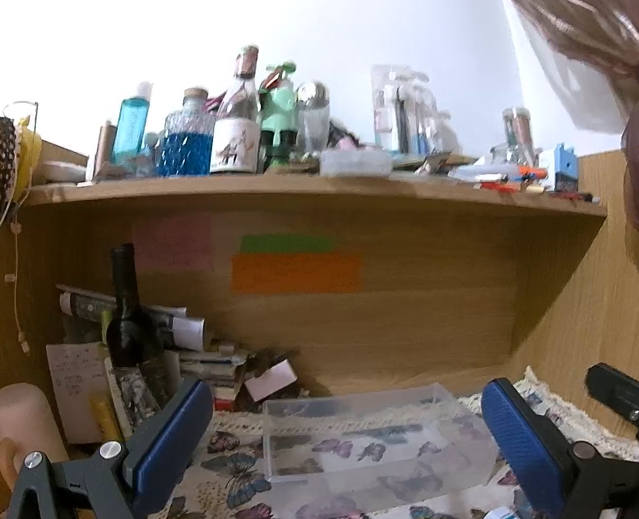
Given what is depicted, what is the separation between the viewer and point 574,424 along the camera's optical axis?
1.118 ft

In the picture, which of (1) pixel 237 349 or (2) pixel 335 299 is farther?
(2) pixel 335 299

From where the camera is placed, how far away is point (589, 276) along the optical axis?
1.183 feet

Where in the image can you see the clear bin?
(374, 444)

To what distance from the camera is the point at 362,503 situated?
0.26m

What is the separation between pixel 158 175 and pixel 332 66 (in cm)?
37.2

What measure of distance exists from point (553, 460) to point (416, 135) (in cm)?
49.7

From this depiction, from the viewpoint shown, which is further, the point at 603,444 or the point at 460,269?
the point at 460,269

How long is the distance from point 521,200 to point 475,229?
0.756 ft

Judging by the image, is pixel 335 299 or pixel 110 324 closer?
pixel 110 324

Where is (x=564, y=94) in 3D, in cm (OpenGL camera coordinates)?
(44.6, 32.8, -42.1)

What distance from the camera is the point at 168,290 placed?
489 millimetres

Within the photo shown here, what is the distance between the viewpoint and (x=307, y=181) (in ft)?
0.93

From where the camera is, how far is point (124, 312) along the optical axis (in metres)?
0.31

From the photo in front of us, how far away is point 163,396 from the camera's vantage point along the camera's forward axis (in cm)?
32.2

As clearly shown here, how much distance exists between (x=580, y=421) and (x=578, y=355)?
10.8cm

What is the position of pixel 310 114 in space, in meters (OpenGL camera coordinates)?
(-0.014, 0.189, -0.392)

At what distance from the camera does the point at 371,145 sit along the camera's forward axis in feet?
1.54
